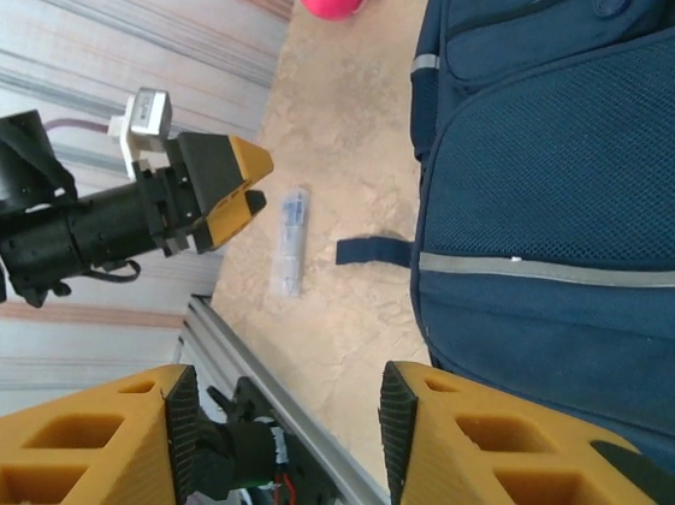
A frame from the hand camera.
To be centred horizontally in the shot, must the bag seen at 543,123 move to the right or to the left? Left.
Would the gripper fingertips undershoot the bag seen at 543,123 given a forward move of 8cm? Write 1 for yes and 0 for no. 1
